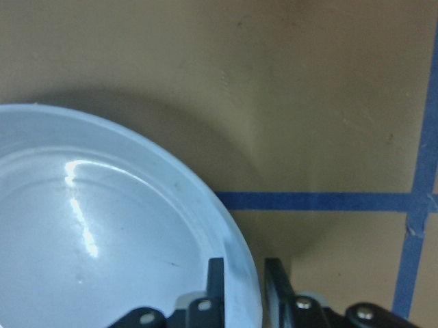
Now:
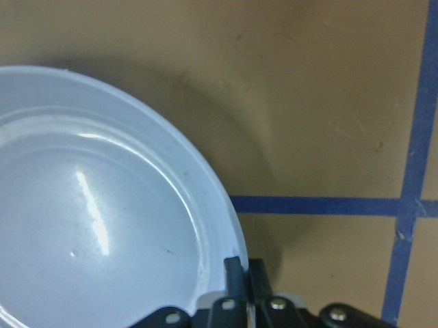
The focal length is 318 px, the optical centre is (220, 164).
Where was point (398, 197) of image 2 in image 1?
[409, 191]
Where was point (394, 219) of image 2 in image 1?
[405, 214]
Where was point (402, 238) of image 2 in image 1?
[413, 234]
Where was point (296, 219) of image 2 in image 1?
[302, 215]
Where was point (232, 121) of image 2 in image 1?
[233, 114]
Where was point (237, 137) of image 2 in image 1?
[239, 130]
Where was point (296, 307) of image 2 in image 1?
on the gripper
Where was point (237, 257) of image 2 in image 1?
moved
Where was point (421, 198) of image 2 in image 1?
[433, 192]
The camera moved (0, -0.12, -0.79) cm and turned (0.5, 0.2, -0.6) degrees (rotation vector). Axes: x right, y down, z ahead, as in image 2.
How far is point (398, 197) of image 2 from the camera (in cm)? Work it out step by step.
In image 1: (409, 191)
Lens distortion: small
Corrected for the turn = (409, 191) rotated by (-0.5, -0.2, 0.6) degrees = (407, 196)
Shift in x = 407 − 398 = 9 px, too small to triangulate
Depth ≈ 16.1 cm
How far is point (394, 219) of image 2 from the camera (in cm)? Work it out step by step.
In image 1: (405, 214)
Lens distortion: small
Corrected for the turn = (405, 214) rotated by (-0.5, -0.2, 0.6) degrees = (403, 219)
Shift in x = 403 − 394 = 9 px, too small to triangulate
Depth ≈ 16.4 cm
